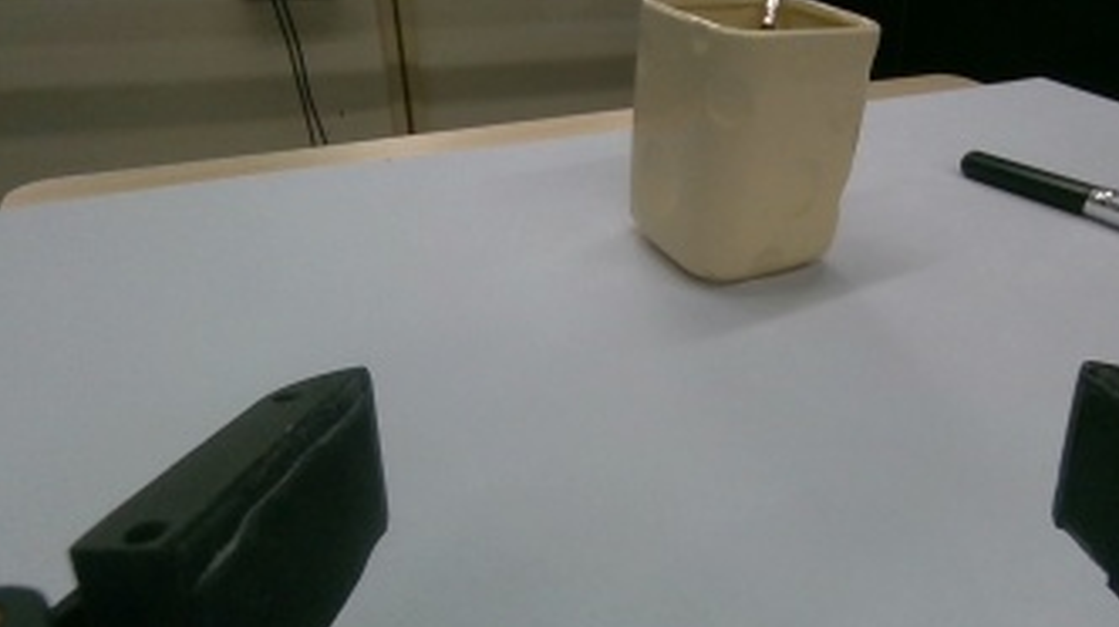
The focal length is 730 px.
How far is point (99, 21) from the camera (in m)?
1.110
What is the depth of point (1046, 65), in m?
1.211
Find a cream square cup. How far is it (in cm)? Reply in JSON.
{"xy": [749, 129], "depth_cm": 28.2}
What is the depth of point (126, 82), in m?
1.167
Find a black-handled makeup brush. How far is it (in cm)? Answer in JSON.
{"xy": [1117, 207], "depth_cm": 40.5}
